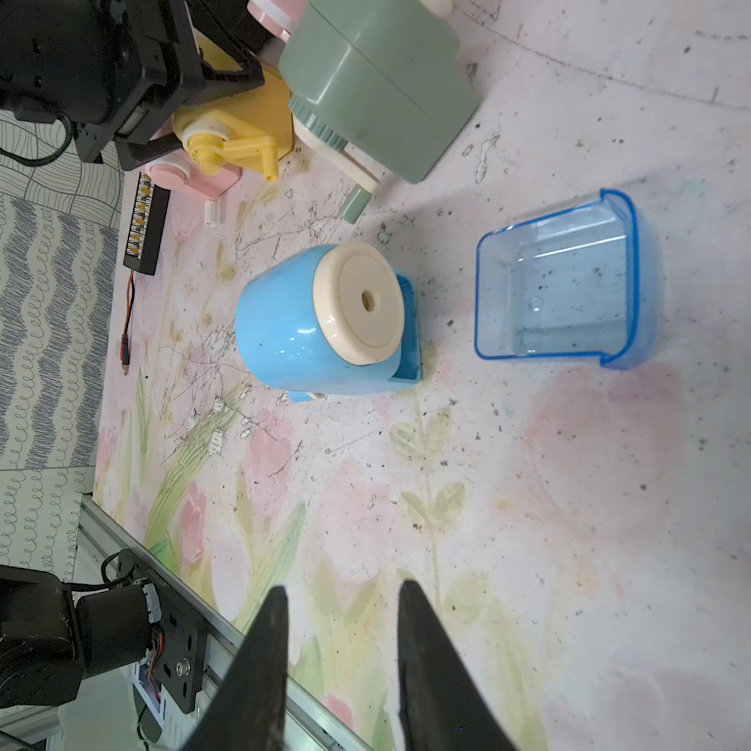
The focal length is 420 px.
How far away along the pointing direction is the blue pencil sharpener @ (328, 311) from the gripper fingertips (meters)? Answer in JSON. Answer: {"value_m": 0.09}
